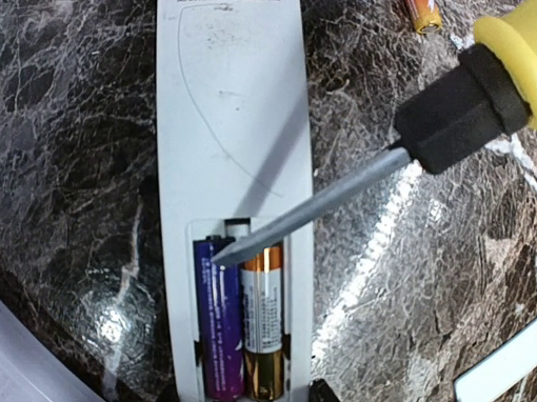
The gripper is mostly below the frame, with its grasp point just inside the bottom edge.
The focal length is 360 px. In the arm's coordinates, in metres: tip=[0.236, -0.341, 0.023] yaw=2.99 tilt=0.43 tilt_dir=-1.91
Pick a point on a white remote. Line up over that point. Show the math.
White remote: at (232, 112)
Spot straight below the gripper: (247, 398)
Error right in the image ≈ -0.003 m
Error up in the image ≈ 0.075 m
Image right, in the arm's axes = (cos(yaw), sin(yaw)) = (cos(2.99), sin(2.99)) = (-0.989, 0.151)
Image up, in the arm's axes = (-sin(yaw), cos(yaw)) = (-0.151, -0.989)
Move = error right × image right + error up × image up = -0.003 × (-0.989, 0.151) + 0.075 × (-0.151, -0.989) = (-0.008, -0.075) m
New position = tip + move = (0.236, -0.341) + (-0.008, -0.075) = (0.228, -0.416) m
Length of the move = √((-0.008)² + (-0.075)²) = 0.075 m
Lined up to begin with (within 0.02 m)? 0.075 ≥ 0.02, so no
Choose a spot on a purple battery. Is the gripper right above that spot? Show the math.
Purple battery: at (222, 322)
Spot straight below the gripper: (247, 398)
Error right in the image ≈ -0.007 m
Error up in the image ≈ 0.026 m
Image right, in the arm's axes = (cos(yaw), sin(yaw)) = (cos(2.99), sin(2.99)) = (-0.989, 0.151)
Image up, in the arm's axes = (-sin(yaw), cos(yaw)) = (-0.151, -0.989)
Move = error right × image right + error up × image up = -0.007 × (-0.989, 0.151) + 0.026 × (-0.151, -0.989) = (0.003, -0.027) m
New position = tip + move = (0.236, -0.341) + (0.003, -0.027) = (0.239, -0.368) m
Length of the move = √(0.003² + (-0.027)²) = 0.027 m
Lined up (within 0.02 m)? 0.027 ≥ 0.02, so no
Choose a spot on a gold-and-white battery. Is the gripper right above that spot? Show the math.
Gold-and-white battery: at (263, 322)
Spot straight below the gripper: (247, 398)
Error right in the image ≈ 0.003 m
Error up in the image ≈ 0.027 m
Image right, in the arm's axes = (cos(yaw), sin(yaw)) = (cos(2.99), sin(2.99)) = (-0.989, 0.151)
Image up, in the arm's axes = (-sin(yaw), cos(yaw)) = (-0.151, -0.989)
Move = error right × image right + error up × image up = 0.003 × (-0.989, 0.151) + 0.027 × (-0.151, -0.989) = (-0.007, -0.026) m
New position = tip + move = (0.236, -0.341) + (-0.007, -0.026) = (0.229, -0.367) m
Length of the move = √((-0.007)² + (-0.026)²) = 0.027 m
Lined up (within 0.02 m)? 0.027 ≥ 0.02, so no
